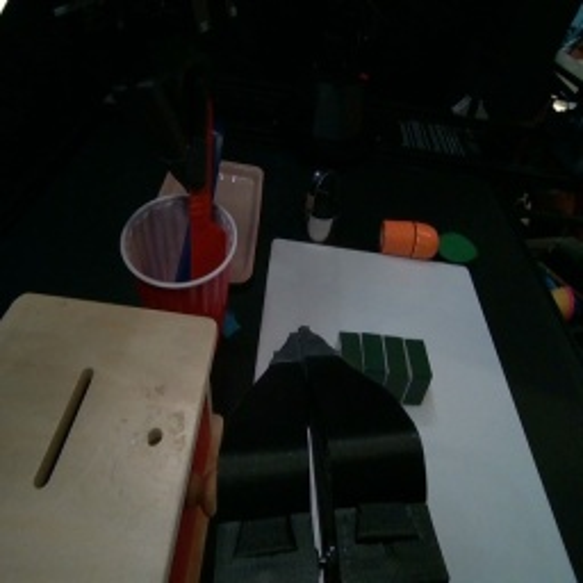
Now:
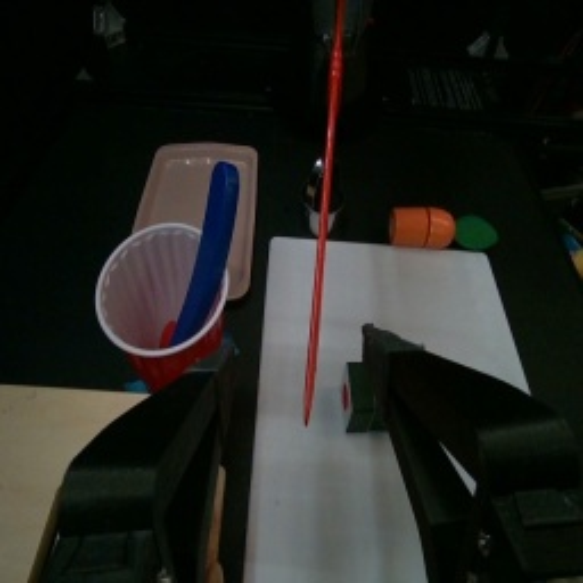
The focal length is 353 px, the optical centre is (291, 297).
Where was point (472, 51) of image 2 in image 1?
[456, 110]
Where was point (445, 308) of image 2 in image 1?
[429, 307]
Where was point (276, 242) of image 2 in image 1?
[278, 242]
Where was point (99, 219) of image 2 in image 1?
[117, 211]
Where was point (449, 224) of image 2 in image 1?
[434, 237]
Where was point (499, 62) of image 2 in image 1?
[480, 121]
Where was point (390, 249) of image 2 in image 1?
[380, 256]
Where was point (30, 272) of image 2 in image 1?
[52, 246]
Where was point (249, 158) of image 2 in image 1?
[255, 175]
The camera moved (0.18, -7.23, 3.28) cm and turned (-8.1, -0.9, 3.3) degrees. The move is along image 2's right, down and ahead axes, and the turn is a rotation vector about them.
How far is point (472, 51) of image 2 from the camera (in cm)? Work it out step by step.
Match in image 1: (456, 110)
Lens distortion: small, but non-square pixels can throw off triangulation
Estimated depth ≈ 64.7 cm
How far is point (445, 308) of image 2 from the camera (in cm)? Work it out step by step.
Match in image 1: (429, 307)
Lens distortion: small
With the camera's turn undone = (429, 307) rotated by (8.1, 0.9, -3.3) degrees = (435, 249)
Parallax in y = 249 - 308 = -59 px
Pixels from centre = 249 - 297 = -48 px
Depth = (focal length · move down - pixels from centre · move ahead) / parallax = (353 · (-7.23) - (-48) · 3.28) / (-59) = (-2552.19 - (-157.44)) / (-59) = -2394.75 / (-59) = 40.6 cm
